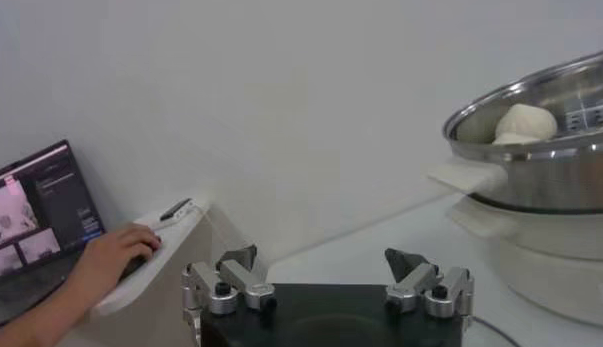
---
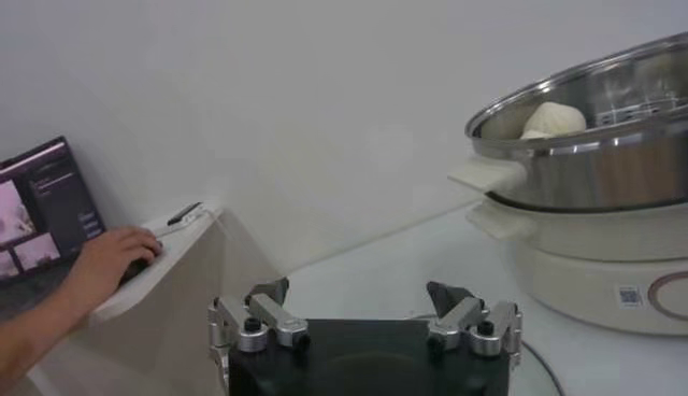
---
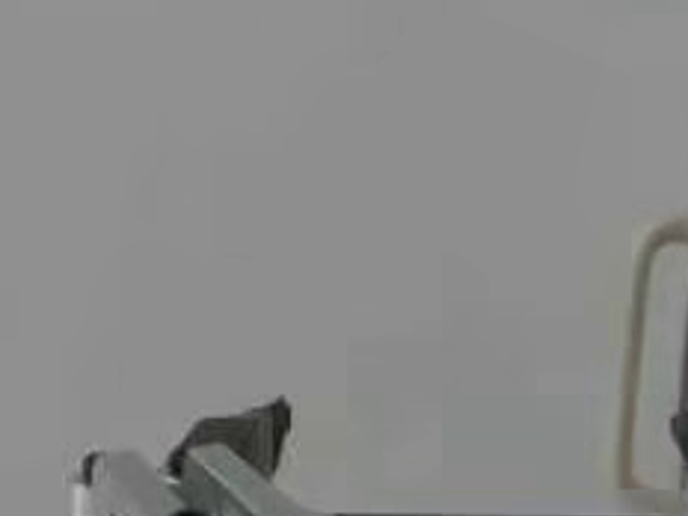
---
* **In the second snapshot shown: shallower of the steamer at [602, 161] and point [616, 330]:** The steamer at [602, 161]
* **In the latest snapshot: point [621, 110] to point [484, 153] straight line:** 8.6 cm
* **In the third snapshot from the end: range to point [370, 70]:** 65.2 cm
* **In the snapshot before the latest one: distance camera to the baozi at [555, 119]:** 44.9 cm
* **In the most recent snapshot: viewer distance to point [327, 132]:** 58.0 cm
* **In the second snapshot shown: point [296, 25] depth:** 63.6 cm
